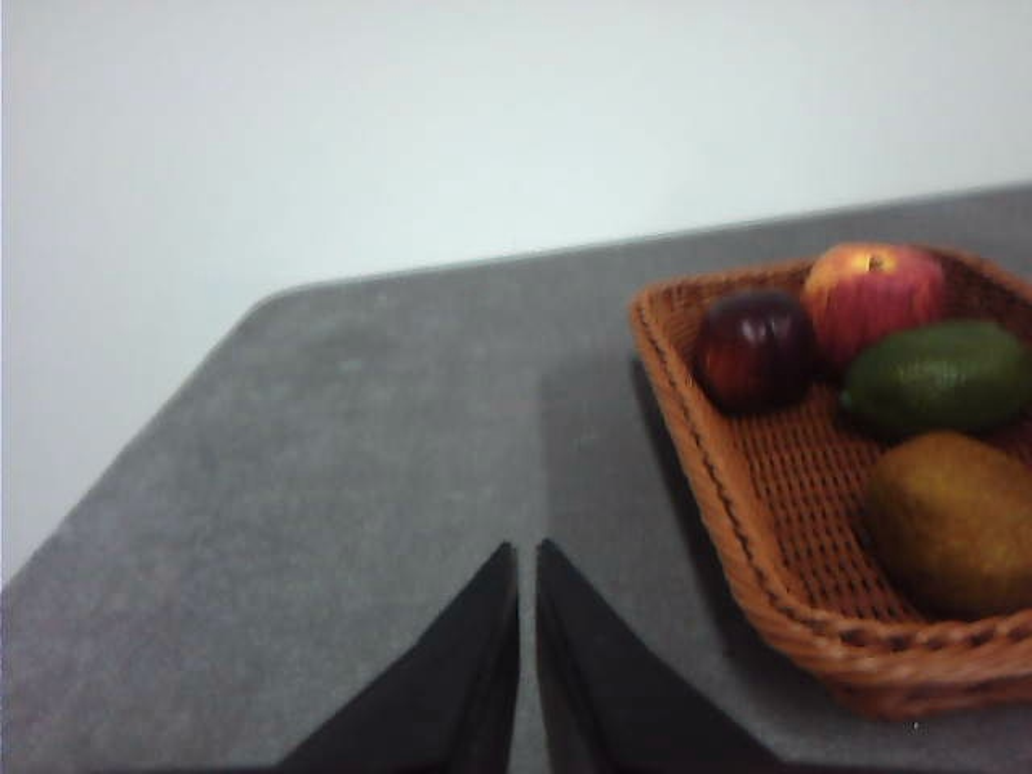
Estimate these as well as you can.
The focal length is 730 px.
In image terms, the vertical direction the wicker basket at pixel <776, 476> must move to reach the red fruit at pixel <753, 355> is up.
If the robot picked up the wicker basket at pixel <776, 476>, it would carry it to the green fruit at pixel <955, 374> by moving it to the right in the frame.
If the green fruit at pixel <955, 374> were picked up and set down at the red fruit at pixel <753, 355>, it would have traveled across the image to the left.
